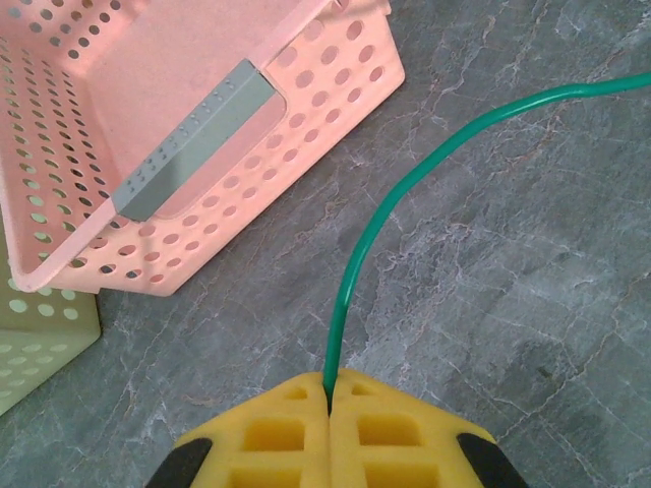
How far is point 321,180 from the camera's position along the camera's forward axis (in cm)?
22.1

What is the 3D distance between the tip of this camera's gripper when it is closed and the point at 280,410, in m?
0.023

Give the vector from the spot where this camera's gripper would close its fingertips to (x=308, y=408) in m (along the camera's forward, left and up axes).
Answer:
(-0.020, 0.004, 0.004)

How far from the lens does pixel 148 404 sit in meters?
0.233

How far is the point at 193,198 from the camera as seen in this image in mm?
197

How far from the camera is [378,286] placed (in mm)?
189

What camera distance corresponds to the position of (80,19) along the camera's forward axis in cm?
34.2

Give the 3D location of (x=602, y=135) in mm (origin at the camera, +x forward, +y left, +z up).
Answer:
(164, -114, 44)

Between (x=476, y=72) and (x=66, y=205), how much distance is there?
240mm

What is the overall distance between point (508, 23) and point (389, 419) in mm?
205

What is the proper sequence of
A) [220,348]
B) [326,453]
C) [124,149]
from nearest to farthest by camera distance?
[326,453] → [220,348] → [124,149]

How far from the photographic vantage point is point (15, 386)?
26.3 cm

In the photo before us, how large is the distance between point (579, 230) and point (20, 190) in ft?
0.900

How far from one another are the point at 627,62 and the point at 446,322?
0.135 metres

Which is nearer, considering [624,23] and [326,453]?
[326,453]

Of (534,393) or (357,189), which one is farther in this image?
(357,189)

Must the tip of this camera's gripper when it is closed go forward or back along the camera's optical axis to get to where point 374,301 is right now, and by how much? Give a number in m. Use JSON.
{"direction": "forward", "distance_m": 0.095}

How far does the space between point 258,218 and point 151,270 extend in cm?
6.5

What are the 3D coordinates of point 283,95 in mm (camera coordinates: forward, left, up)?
(166, 19, 61)

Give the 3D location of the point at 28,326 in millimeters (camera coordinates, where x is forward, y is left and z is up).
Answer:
(223, 170, -49)

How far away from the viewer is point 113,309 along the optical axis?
0.880 feet

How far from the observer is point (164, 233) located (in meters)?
0.197

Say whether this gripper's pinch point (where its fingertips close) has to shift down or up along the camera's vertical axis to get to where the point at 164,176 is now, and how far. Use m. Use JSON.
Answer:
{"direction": "up", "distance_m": 0.061}

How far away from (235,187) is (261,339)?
0.080 meters

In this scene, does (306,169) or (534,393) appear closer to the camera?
(534,393)

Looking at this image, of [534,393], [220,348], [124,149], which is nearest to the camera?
[534,393]

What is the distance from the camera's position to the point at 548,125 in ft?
0.573
